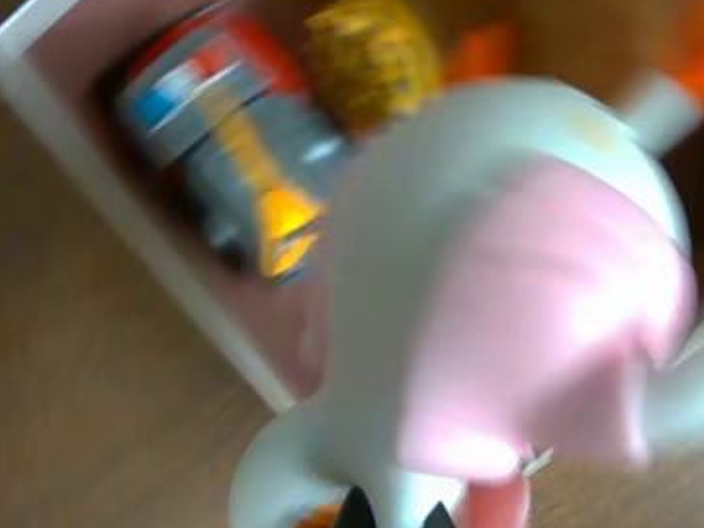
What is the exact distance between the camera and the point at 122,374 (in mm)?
285

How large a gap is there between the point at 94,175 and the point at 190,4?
0.279ft

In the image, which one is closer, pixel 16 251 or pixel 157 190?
pixel 157 190

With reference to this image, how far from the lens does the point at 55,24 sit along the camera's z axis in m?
0.196

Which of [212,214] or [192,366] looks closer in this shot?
[212,214]

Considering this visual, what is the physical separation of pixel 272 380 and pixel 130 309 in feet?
0.379

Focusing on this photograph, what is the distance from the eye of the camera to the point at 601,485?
0.883 ft

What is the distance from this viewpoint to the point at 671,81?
0.183m

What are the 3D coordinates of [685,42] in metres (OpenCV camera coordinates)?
(0.097, -0.064, 0.180)

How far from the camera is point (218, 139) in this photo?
19.9 centimetres

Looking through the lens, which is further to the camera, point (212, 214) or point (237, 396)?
point (237, 396)

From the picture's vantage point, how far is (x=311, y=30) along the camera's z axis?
23.0 centimetres

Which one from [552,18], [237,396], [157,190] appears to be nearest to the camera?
[552,18]

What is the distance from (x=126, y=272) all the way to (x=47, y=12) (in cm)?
11.9

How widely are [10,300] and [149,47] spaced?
0.133 m

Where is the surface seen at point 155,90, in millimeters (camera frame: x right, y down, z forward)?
(-60, -53, 202)

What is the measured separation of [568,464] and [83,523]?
21.9 cm

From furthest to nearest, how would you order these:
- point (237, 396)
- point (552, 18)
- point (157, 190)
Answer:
1. point (237, 396)
2. point (157, 190)
3. point (552, 18)

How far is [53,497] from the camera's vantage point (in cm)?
29.0

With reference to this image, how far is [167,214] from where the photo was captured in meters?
0.205

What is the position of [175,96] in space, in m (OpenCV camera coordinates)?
(-0.054, -0.051, 0.201)

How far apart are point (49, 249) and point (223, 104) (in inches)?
5.20

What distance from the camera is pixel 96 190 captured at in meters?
0.197
